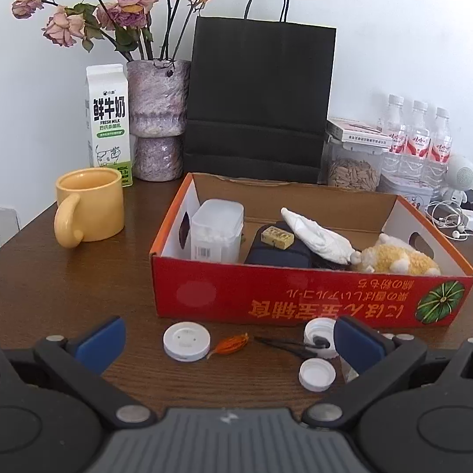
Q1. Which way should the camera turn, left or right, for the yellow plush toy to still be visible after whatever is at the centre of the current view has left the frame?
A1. Right.

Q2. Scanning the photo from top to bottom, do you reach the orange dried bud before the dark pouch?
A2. No.

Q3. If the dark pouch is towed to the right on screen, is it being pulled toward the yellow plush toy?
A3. Yes.

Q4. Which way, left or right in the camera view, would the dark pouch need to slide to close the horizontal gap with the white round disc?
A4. Left.

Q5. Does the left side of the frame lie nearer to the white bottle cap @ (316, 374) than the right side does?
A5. No.

